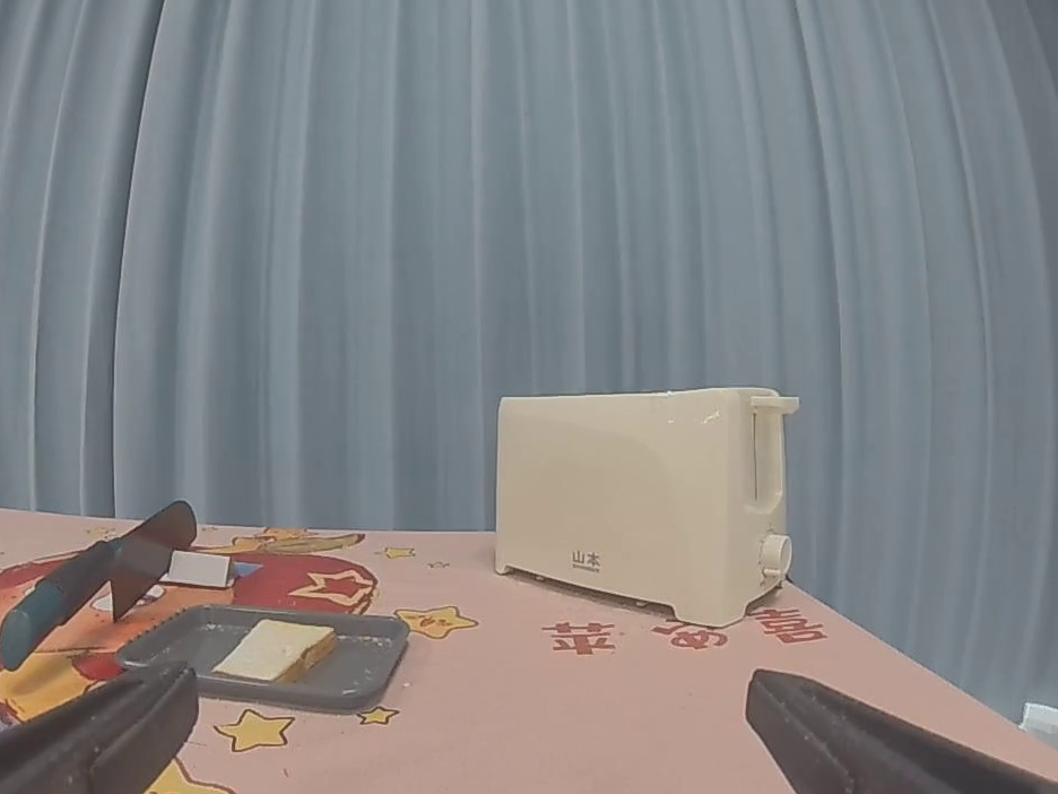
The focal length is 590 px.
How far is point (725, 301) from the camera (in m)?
1.18
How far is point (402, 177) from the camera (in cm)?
122.0
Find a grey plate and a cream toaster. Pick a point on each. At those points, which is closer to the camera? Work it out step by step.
Grey plate: pixel (353, 674), depth ~ 30.0 cm
Cream toaster: pixel (653, 499), depth ~ 39.8 cm
Comparison: 30.0 < 39.8
Answer: grey plate
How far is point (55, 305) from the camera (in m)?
1.24
